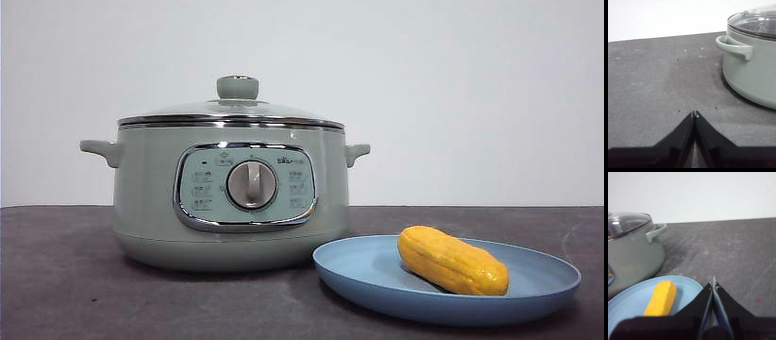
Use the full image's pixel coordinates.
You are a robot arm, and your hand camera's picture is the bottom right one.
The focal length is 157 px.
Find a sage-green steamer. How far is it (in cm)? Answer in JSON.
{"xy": [627, 252], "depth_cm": 32.0}
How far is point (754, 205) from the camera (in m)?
0.71
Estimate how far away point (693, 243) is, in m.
0.58
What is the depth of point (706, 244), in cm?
55.3
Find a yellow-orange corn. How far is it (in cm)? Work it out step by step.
Location: (662, 299)
Endpoints: (652, 296), (672, 304)
Span in pixels = sqrt((672 - 652)**2 + (304 - 296)**2) = 22 px
Real span ~ 4.0 cm
Distance = focal length * real span / span in pixels = 157 * 4.0 / 22 = 28.5 cm
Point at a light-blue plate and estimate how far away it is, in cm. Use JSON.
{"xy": [630, 299], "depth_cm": 32.7}
